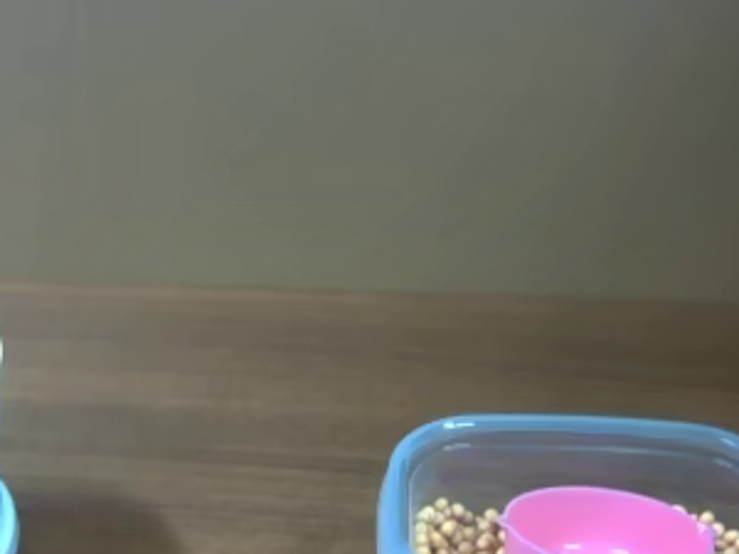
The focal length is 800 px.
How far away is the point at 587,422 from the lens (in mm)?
337

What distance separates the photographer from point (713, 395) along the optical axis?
0.504 meters

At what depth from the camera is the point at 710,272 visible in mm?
620

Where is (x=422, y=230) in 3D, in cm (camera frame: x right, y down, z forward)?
(4.0, -3.5, 61.4)

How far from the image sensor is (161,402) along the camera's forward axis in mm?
479

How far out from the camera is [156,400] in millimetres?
482

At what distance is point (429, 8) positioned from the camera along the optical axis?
1.804ft

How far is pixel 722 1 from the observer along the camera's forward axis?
542 mm

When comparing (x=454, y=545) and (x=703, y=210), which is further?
(x=703, y=210)

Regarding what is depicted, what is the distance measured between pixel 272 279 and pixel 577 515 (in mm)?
368

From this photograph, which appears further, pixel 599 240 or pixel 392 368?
pixel 599 240

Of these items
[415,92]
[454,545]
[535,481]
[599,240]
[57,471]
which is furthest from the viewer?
[599,240]

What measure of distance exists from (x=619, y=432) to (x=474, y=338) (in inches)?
9.33

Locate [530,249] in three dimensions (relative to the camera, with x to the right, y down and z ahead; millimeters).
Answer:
(123, -20, 617)

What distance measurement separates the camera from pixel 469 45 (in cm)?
55.9

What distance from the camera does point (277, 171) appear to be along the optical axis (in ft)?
1.968

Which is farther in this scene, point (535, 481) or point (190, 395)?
point (190, 395)

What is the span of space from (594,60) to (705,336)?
0.212 meters

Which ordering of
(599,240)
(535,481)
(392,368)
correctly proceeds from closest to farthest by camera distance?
1. (535,481)
2. (392,368)
3. (599,240)

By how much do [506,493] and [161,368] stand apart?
0.264m

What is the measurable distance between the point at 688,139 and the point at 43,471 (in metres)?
0.478

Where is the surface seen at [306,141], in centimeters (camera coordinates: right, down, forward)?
(-4.6, -9.9, 58.9)

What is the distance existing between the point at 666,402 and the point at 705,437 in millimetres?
167
